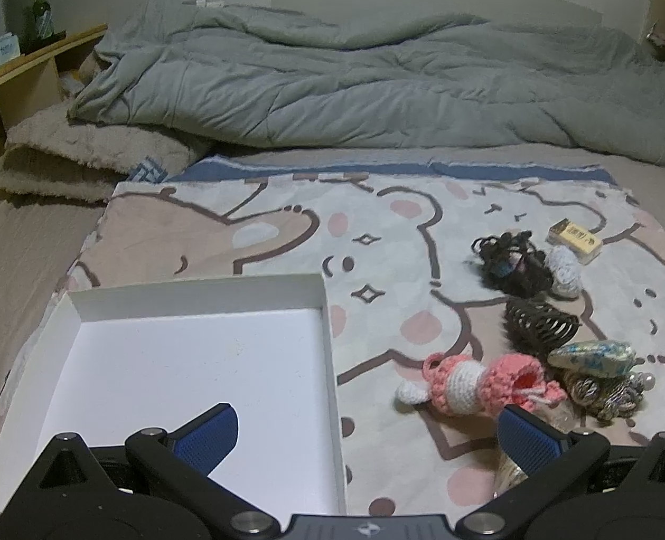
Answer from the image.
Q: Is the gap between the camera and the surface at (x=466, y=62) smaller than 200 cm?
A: yes
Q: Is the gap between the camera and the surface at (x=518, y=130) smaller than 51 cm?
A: no
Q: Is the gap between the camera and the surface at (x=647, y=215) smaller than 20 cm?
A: no
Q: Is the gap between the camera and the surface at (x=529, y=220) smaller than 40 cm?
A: no
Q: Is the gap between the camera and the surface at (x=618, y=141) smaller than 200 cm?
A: yes
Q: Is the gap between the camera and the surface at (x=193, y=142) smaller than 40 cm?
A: no
